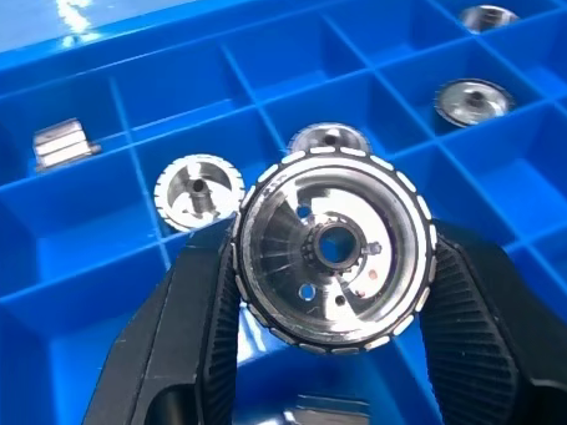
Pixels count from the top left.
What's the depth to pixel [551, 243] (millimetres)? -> 172 millimetres
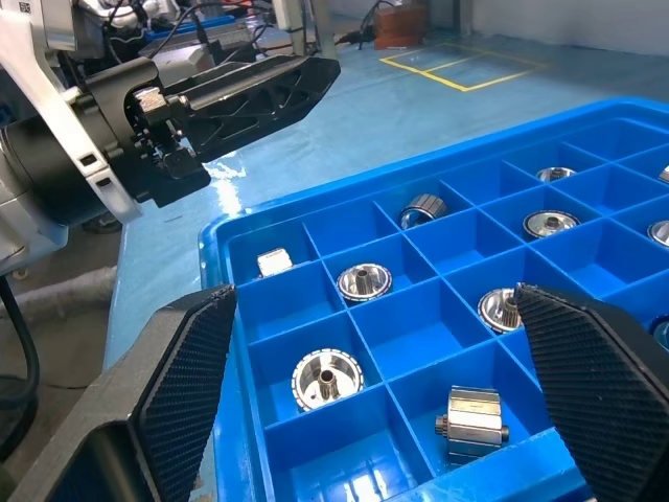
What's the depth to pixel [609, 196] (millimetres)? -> 294 millimetres
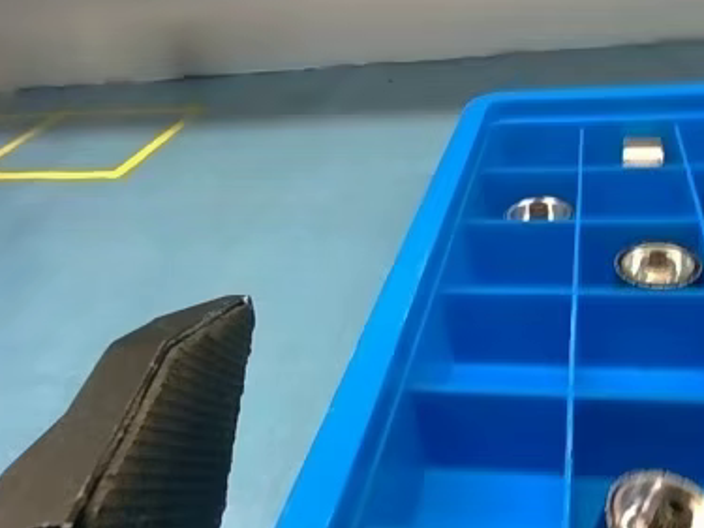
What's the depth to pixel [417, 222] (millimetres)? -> 286 millimetres
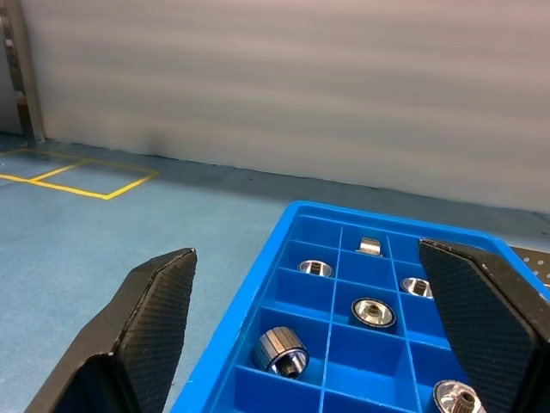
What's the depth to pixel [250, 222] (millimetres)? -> 461 millimetres
